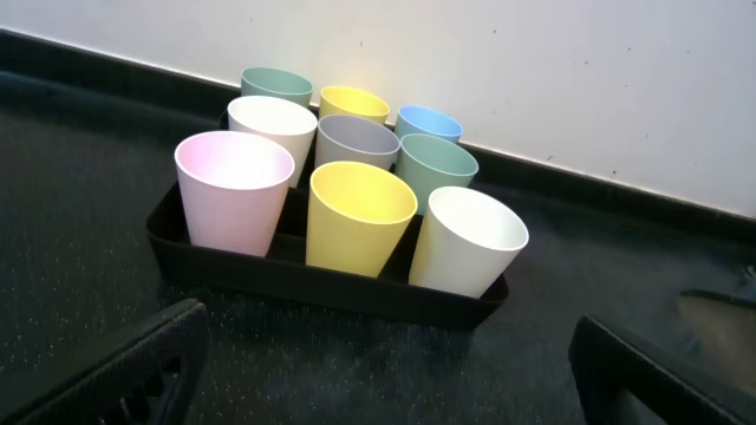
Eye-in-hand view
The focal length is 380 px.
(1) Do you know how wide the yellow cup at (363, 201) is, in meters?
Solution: Somewhere near 0.071 meters.
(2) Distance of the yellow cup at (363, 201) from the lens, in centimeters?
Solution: About 32.9 centimeters.
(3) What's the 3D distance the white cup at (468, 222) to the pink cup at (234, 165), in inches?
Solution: 8.1 inches or so.
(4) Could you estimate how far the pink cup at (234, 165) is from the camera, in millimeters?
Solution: Roughly 304 millimeters.
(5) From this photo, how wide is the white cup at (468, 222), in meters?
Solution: About 0.072 meters.
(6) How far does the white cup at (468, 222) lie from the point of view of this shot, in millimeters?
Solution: Roughly 344 millimeters.
